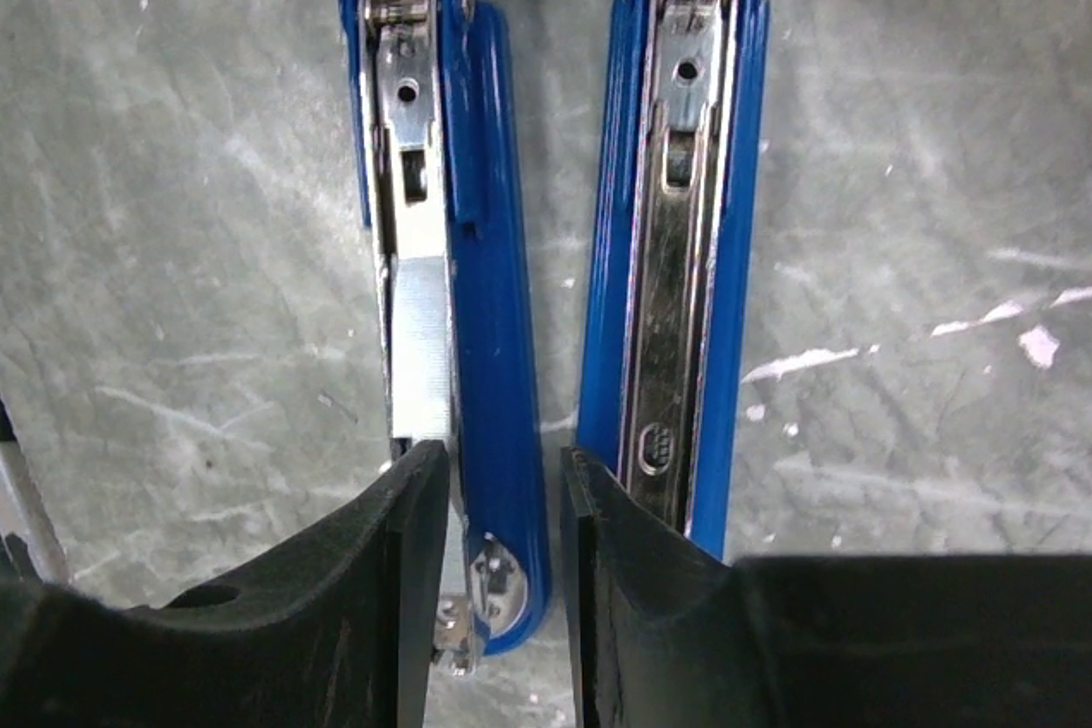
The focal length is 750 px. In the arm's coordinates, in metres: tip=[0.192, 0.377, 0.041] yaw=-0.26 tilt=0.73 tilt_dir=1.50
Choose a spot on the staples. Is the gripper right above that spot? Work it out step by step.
Staples: pixel (419, 354)
Spot straight below the gripper: (523, 433)
Gap right in the picture: about -0.017 m
Gap up in the picture: about 0.020 m
Picture right, in the arm's axes = (cos(yaw), sin(yaw)) = (cos(-0.26), sin(-0.26)) = (0.966, -0.257)
Picture up, in the arm's axes = (-sin(yaw), cos(yaw)) = (0.257, 0.966)
Move = gap right * picture right + gap up * picture up = -0.017 * (0.966, -0.257) + 0.020 * (0.257, 0.966) = (-0.011, 0.024) m
New position = tip + move = (0.192, 0.377) + (-0.011, 0.024) = (0.181, 0.401) m
Distance to move = sqrt((-0.011)^2 + 0.024^2) = 0.026 m
Lined up (within 0.02 m)? 0.026 >= 0.02, so no
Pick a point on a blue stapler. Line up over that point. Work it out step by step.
Blue stapler: pixel (495, 303)
Spot straight below the gripper: (523, 433)
Gap right in the picture: about -0.006 m
Gap up in the picture: about 0.030 m
Picture right, in the arm's axes = (cos(yaw), sin(yaw)) = (cos(-0.26), sin(-0.26)) = (0.966, -0.257)
Picture up, in the arm's axes = (-sin(yaw), cos(yaw)) = (0.257, 0.966)
Move = gap right * picture right + gap up * picture up = -0.006 * (0.966, -0.257) + 0.030 * (0.257, 0.966) = (0.002, 0.031) m
New position = tip + move = (0.192, 0.377) + (0.002, 0.031) = (0.194, 0.408) m
Distance to move = sqrt(0.002^2 + 0.031^2) = 0.031 m
Lined up already (within 0.02 m)? 0.031 >= 0.02, so no
